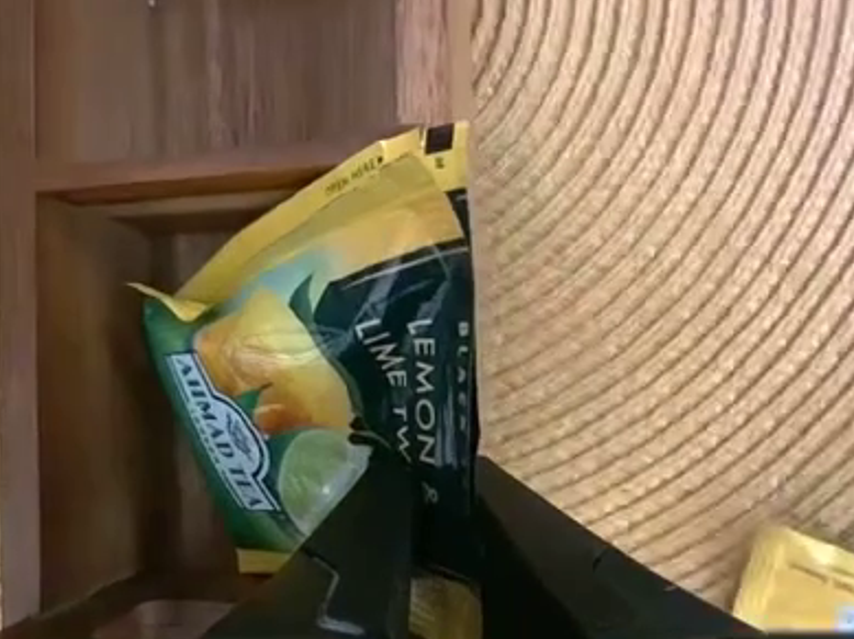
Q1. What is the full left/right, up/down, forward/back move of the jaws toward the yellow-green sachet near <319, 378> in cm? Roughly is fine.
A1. Using the gripper's own axes, the move from the fingertips to the yellow-green sachet near <319, 378> is 2 cm to the left, 2 cm up and 0 cm forward.

